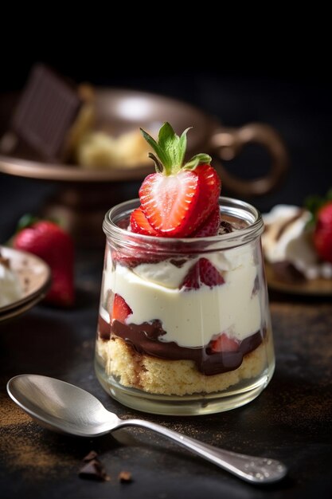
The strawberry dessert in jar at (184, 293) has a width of 6.9 cm.
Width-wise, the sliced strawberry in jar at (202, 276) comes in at 1.5 cm.
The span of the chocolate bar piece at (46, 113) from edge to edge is 4.0 cm.
